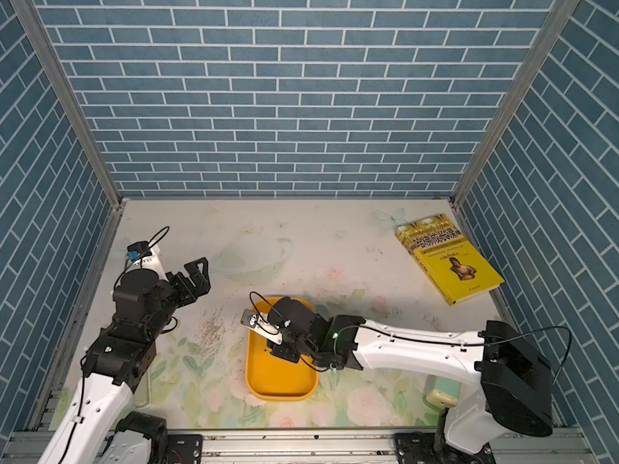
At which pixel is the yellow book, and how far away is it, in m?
(461, 273), 1.008 m
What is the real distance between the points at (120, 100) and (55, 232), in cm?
39.3
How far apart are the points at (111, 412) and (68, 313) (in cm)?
62.3
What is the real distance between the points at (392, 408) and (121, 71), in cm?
105.7
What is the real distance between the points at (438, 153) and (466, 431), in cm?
81.9
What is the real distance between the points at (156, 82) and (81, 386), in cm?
75.8
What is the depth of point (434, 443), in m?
0.68
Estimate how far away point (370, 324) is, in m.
0.57
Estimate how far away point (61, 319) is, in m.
0.96
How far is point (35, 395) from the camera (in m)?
0.86
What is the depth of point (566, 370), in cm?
82.2
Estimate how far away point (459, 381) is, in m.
0.48
